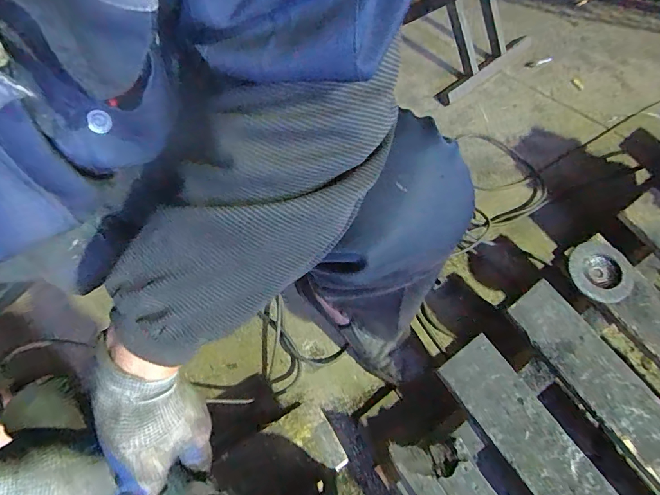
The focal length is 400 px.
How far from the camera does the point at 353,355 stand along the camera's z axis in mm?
667

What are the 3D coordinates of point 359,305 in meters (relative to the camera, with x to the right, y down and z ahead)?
(0.039, 0.077, 0.529)

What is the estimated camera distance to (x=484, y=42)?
90.7 centimetres

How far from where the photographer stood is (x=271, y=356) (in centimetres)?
66.8

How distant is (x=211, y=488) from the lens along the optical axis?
31.9 cm

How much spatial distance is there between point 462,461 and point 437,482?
0.041 meters

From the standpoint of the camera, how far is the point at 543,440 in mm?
524

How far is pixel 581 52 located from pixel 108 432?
1.221m

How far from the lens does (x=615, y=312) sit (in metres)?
0.592

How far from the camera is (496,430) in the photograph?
20.63 inches

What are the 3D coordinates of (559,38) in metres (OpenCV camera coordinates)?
(0.571, -0.520, 0.983)

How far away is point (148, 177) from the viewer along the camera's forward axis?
1.074ft

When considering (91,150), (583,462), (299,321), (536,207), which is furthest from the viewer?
(536,207)

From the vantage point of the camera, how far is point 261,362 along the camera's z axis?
66.6 cm

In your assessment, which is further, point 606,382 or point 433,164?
point 606,382

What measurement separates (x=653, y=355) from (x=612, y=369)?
0.248ft

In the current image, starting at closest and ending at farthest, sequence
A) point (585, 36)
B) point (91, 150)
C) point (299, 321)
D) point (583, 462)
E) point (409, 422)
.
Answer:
1. point (91, 150)
2. point (583, 462)
3. point (409, 422)
4. point (299, 321)
5. point (585, 36)

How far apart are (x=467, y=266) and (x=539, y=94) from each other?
482 millimetres

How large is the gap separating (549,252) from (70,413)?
0.771 metres

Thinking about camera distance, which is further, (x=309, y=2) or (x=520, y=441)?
(x=520, y=441)

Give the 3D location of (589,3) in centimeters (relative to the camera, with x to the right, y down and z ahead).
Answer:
(69.4, -65.3, 105.7)

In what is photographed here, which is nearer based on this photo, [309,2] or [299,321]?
[309,2]

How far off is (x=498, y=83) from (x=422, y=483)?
0.845 m
